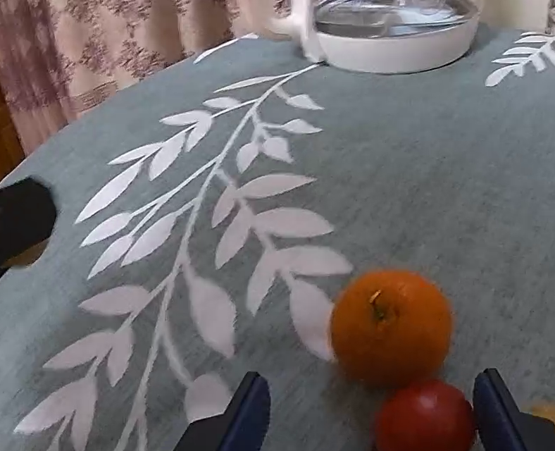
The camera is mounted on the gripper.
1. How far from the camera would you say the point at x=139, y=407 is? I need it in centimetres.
The camera is 14.5 cm from the point at x=139, y=407.
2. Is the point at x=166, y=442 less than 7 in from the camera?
Yep
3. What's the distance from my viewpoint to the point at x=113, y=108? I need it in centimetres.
About 33.1 cm.
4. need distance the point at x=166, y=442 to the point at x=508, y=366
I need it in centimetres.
Roughly 12.1 cm in a straight line.
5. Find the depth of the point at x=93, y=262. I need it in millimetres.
It's roughly 208 mm from the lens.
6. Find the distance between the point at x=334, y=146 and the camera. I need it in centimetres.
About 23.5 cm from the camera.
